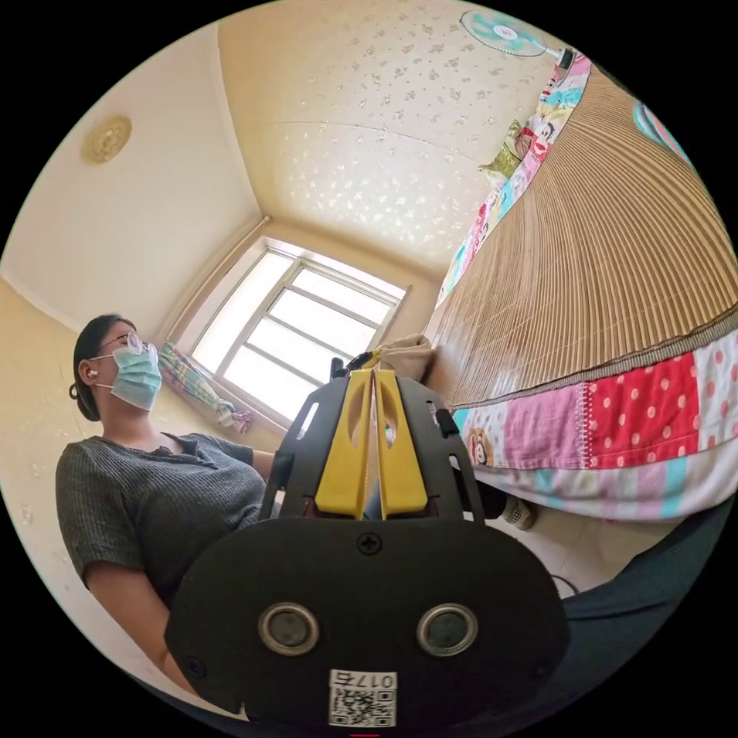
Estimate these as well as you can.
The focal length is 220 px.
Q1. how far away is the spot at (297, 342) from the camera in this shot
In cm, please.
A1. The depth is 252.7 centimeters.

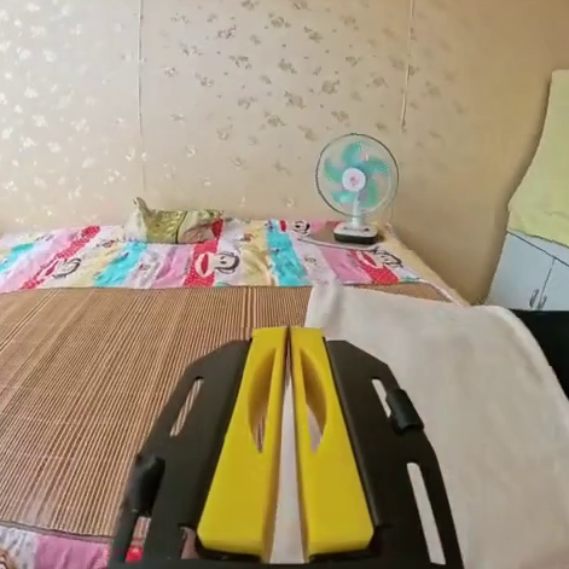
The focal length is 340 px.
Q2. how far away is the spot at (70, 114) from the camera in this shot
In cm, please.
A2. The depth is 167.1 centimeters.

